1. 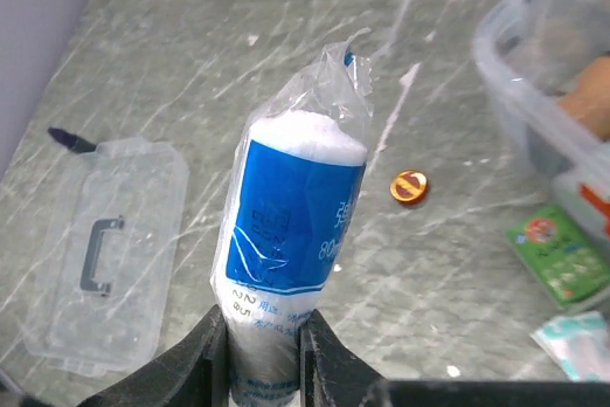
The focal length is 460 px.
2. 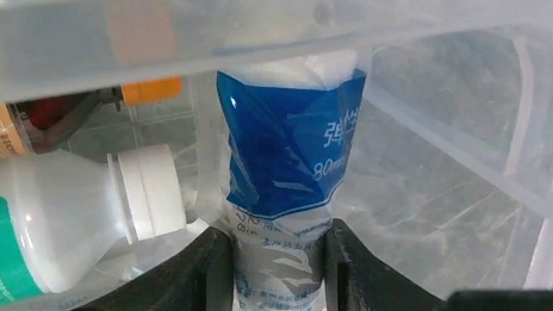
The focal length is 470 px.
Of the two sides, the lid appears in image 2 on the left.
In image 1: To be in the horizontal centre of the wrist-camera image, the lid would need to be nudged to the right.
